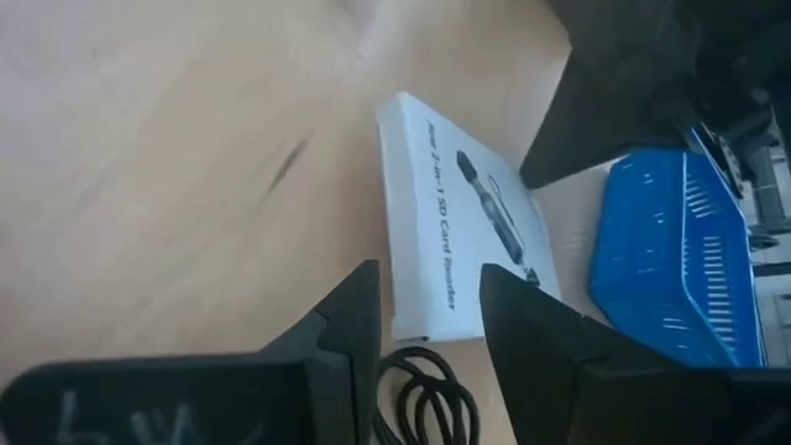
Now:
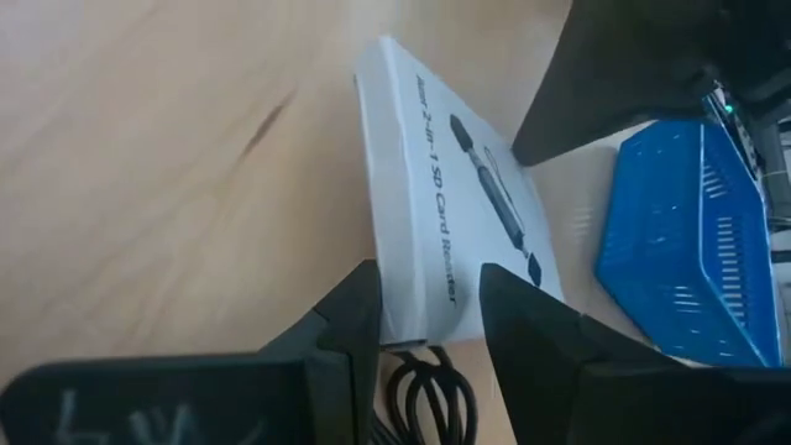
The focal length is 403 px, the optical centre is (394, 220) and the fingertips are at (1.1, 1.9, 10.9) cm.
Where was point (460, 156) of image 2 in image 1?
[465, 186]
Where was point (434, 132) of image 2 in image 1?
[441, 169]
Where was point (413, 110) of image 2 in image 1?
[423, 152]
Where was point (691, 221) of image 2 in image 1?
[674, 242]
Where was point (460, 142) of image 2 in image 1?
[465, 174]
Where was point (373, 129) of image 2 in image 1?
[393, 172]
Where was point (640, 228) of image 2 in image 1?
[629, 248]
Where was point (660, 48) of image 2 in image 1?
[643, 100]
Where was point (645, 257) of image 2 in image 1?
[634, 277]
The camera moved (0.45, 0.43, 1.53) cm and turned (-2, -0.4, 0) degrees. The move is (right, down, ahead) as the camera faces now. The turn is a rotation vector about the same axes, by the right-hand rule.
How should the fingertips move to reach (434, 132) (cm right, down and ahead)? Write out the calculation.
Match in image 1: (441, 169)
Lens distortion: small
Corrected for the turn = (441, 169) rotated by (2, 0.4, 0) degrees = (444, 155)
Shift in y = 155 - 132 = 23 px
Pixels from centre = 155 - 220 = -65 px
Depth = (focal length · move down - pixels from centre · move ahead) / shift = (403 · 0.43 - (-65) · 1.53) / 23 = (173.29 - (-99.45)) / 23 = 272.74 / 23 = 11.9 cm
Right of the camera = (x - centre x) · depth / focal length = (434 - 394) · 11.9 / 403 = 1.2 cm
Down from the camera = (y - centre y) · depth / focal length = (132 - 220) · 11.9 / 403 = -2.6 cm
From the fingertips = (right, down, depth) - fingertips = (1.2, -2.6, 11.9) - (1.1, 1.9, 10.9) = (0.1, -4.5, 1.0) cm
Between the fingers? no
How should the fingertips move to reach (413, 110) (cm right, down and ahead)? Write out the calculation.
Match in image 1: (423, 152)
Lens distortion: small
Corrected for the turn = (423, 152) rotated by (2, 0.4, 0) degrees = (426, 137)
Shift in y = 137 - 110 = 27 px
Pixels from centre = 137 - 220 = -83 px
Depth = (focal length · move down - pixels from centre · move ahead) / shift = (403 · 0.43 - (-83) · 1.53) / 27 = (173.29 - (-126.99)) / 27 = 300.28 / 27 = 11.1 cm
Right of the camera = (x - centre x) · depth / focal length = (413 - 394) · 11.1 / 403 = 0.5 cm
Down from the camera = (y - centre y) · depth / focal length = (110 - 220) · 11.1 / 403 = -3.0 cm
From the fingertips = (right, down, depth) - fingertips = (0.5, -3.0, 11.1) - (1.1, 1.9, 10.9) = (-0.6, -4.9, 0.2) cm
Between the fingers? no
